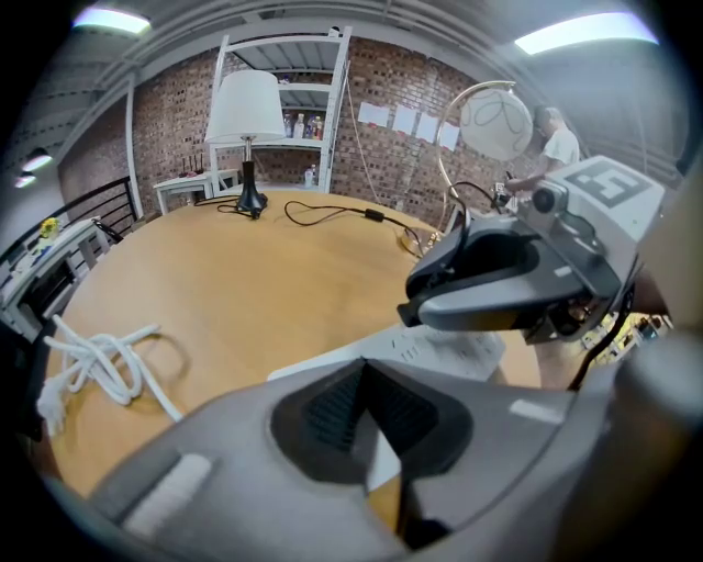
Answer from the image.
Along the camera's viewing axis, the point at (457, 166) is 147.2 centimeters out.
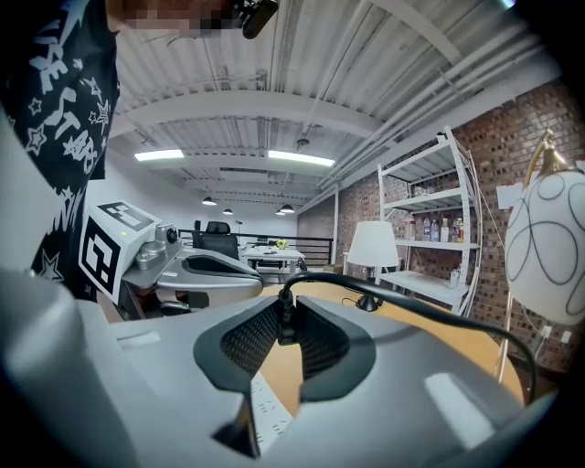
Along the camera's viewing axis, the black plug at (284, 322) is 8.5 centimeters out.
